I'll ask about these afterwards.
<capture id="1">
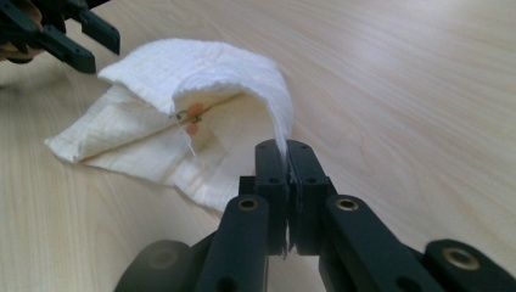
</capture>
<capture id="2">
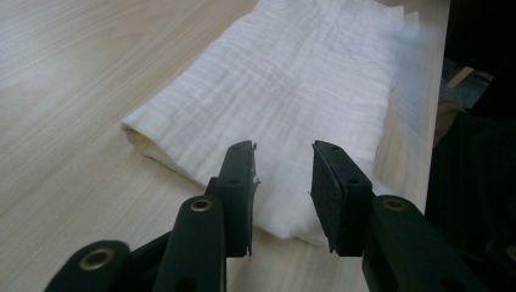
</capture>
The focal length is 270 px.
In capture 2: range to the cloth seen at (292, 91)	20.1 cm
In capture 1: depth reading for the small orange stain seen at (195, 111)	20.5 cm
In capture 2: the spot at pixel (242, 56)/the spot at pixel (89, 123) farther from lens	The spot at pixel (242, 56)
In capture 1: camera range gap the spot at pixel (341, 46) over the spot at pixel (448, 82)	5.3 cm
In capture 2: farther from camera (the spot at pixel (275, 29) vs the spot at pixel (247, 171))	The spot at pixel (275, 29)
